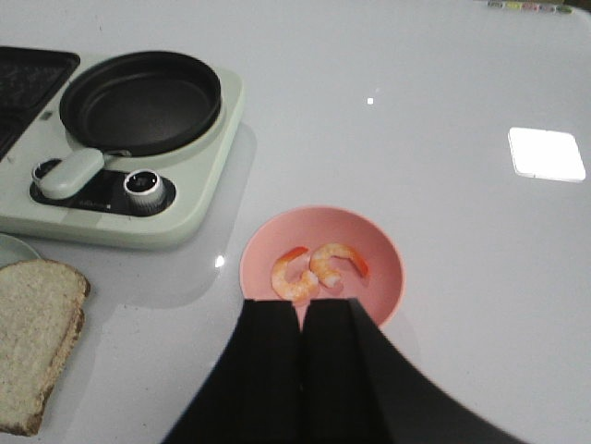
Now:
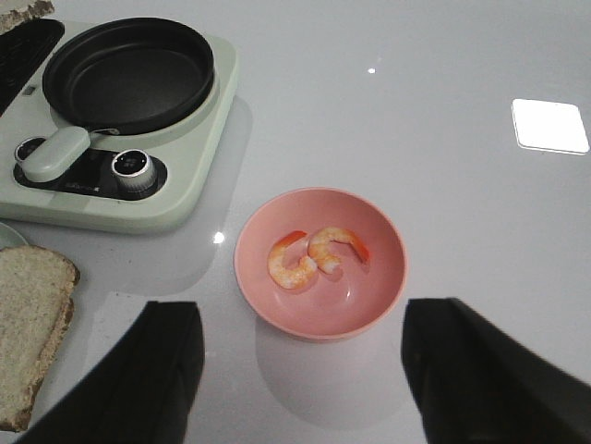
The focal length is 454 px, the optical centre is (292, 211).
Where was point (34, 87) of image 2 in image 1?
[50, 112]
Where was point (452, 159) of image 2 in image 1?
[446, 181]
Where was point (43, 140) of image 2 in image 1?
[60, 160]
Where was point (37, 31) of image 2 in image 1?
[54, 62]
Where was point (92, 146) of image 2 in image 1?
[106, 167]
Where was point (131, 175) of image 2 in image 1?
[142, 193]
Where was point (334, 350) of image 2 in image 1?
hidden
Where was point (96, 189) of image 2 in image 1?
[108, 206]
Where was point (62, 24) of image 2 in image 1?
[78, 56]
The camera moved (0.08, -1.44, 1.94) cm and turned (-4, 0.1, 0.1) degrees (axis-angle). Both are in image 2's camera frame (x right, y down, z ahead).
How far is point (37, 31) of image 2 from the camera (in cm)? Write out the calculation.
Match in image 1: (54, 62)
Lens distortion: small
With the camera's turn undone = (54, 62) rotated by (4, -0.1, -0.1) degrees = (46, 26)
Parallax in x = 46 - 37 = 9 px, too small to triangulate
Depth by eye ≈ 52.4 cm
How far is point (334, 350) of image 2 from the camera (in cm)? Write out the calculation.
Match in image 1: hidden, so can't triangulate
Depth by eye ≈ 37.2 cm
